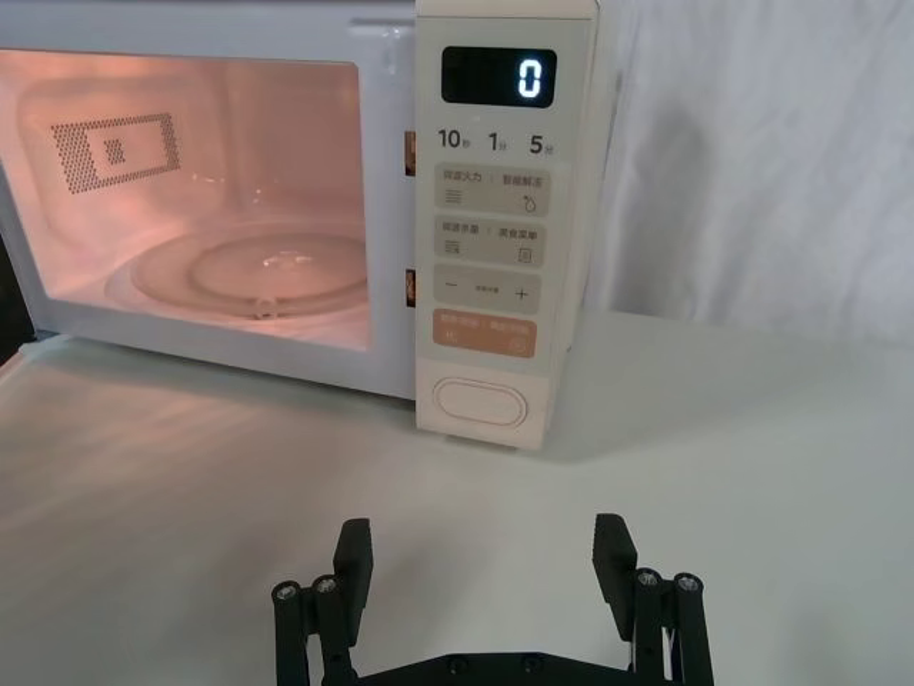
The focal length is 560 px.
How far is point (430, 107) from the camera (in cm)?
27.0
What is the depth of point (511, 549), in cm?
29.5
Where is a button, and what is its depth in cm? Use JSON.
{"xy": [481, 405], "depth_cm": 34.0}
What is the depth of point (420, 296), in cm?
31.8
